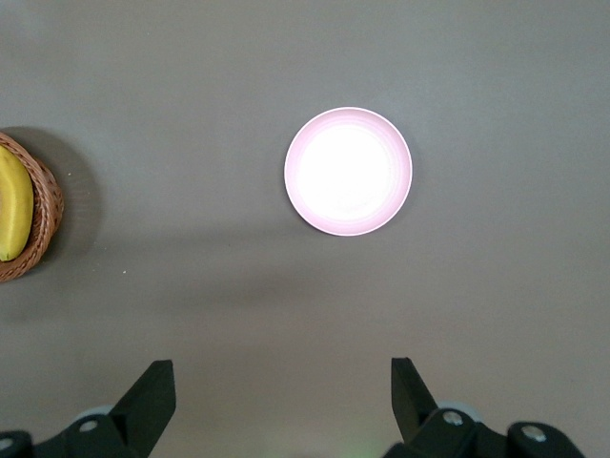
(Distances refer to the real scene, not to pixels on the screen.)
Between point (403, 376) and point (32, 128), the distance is 70 cm.
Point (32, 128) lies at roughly 60 cm from the camera.
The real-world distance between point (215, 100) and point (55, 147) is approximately 28 cm.
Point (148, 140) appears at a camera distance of 59 cm.
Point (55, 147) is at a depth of 60 cm.
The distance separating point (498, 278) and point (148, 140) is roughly 62 cm.
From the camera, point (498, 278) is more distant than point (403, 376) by 48 cm.
